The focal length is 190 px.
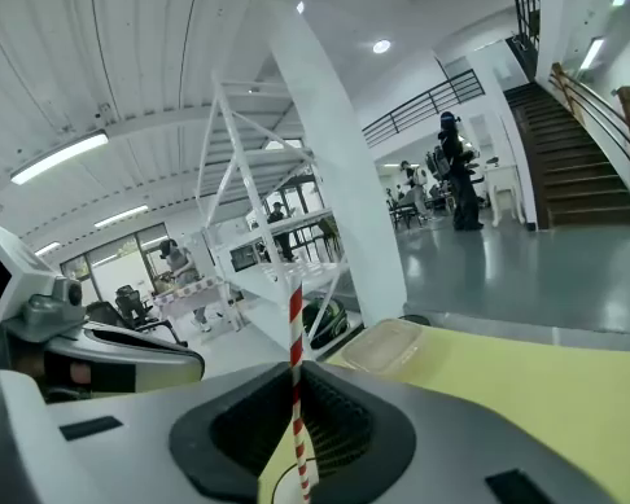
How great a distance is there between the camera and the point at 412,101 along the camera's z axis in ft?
15.759

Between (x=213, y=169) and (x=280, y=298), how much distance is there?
155.3 centimetres

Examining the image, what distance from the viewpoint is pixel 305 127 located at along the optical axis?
109.4cm

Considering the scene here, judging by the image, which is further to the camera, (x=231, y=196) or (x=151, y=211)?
(x=151, y=211)

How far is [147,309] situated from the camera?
3.447m

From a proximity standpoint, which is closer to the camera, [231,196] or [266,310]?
[231,196]

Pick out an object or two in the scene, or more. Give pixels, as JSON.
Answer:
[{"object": "red-and-white striped straw", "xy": [296, 327]}]

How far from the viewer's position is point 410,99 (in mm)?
4794

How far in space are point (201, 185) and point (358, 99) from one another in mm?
6643

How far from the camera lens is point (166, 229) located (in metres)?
4.218

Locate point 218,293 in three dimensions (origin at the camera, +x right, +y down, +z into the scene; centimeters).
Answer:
(-121.2, 51.6, 224.0)

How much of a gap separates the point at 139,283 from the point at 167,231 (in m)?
1.570

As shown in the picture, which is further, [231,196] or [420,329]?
[231,196]

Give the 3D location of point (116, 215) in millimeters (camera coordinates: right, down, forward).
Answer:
(-3986, -827, 2804)

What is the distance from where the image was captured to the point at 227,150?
1.568 meters

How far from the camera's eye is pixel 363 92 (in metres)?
5.689

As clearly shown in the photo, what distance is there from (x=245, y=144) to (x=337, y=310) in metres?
1.628

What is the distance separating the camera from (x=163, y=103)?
1566mm
